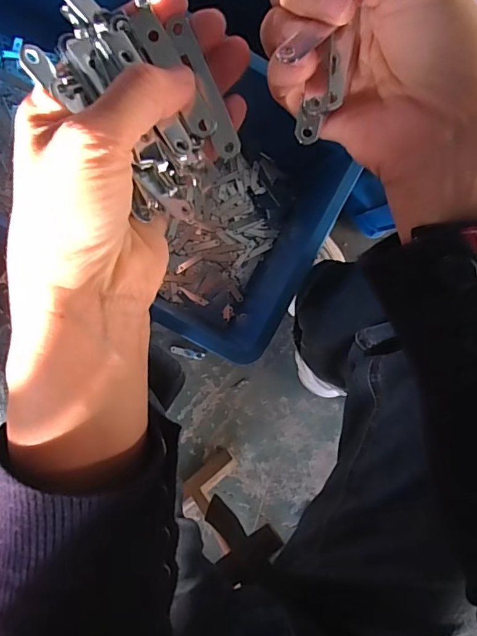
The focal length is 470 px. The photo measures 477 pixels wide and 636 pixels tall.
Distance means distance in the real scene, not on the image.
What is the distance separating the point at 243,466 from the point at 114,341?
62.0cm

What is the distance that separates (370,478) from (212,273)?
1.406ft

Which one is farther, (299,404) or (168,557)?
(299,404)

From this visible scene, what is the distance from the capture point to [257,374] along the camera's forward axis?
733mm

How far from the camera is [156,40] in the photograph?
17.8cm

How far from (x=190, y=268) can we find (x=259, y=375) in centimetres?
19.8

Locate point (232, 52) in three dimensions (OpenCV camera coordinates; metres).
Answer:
(-0.002, -0.103, 0.181)

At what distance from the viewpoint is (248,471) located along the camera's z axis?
743 millimetres

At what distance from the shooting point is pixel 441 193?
17.0 centimetres

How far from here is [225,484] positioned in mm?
738

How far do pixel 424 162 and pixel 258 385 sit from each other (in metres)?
0.591

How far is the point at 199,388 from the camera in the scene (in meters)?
0.725

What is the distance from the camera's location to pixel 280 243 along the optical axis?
711 mm

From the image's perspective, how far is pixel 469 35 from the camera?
6.01 inches

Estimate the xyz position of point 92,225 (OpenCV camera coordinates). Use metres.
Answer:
(-0.047, -0.030, 0.149)

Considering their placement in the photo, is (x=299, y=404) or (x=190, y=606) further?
(x=299, y=404)

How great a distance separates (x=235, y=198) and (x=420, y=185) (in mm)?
536

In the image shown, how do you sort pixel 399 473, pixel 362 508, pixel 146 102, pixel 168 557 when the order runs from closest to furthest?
1. pixel 146 102
2. pixel 168 557
3. pixel 399 473
4. pixel 362 508

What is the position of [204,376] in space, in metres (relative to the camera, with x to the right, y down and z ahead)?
(-0.053, 0.090, 0.724)

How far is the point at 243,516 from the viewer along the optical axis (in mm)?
747

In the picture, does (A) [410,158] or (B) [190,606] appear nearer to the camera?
(A) [410,158]

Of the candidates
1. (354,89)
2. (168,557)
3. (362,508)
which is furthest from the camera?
(362,508)

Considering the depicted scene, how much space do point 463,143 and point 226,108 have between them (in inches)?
3.46
